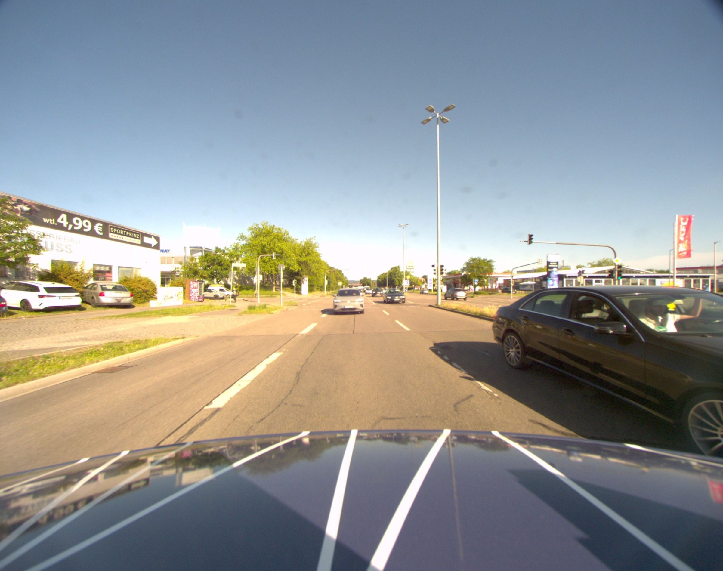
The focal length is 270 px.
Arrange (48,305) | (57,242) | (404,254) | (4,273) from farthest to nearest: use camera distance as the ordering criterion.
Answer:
(404,254)
(57,242)
(4,273)
(48,305)

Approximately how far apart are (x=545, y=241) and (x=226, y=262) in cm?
4801

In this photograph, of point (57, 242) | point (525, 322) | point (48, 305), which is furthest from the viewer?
point (57, 242)

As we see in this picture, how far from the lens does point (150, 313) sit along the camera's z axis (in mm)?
15366

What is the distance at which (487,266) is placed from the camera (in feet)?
209

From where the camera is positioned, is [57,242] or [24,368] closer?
[24,368]

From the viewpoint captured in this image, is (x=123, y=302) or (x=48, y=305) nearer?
(x=48, y=305)

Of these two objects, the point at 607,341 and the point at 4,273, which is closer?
the point at 607,341

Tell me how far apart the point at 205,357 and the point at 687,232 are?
46017mm

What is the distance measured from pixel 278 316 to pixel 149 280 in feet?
42.4

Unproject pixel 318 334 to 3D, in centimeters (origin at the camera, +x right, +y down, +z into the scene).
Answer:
(-164, 183, 1008)

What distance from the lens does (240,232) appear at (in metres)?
65.2

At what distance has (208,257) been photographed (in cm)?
4916

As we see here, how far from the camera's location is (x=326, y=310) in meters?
21.3

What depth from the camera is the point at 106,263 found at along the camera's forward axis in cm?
2067

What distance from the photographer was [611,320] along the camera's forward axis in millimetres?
4777

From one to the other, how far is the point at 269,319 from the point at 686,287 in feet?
261

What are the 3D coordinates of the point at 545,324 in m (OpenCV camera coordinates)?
(3.21, 0.69, 4.87)

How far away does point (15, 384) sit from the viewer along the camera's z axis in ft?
15.1

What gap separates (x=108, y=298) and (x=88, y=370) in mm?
13272

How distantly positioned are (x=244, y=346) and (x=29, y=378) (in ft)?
13.8

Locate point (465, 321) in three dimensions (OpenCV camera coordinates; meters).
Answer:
(4.64, 1.64, 12.39)

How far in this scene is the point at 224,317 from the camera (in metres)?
15.4
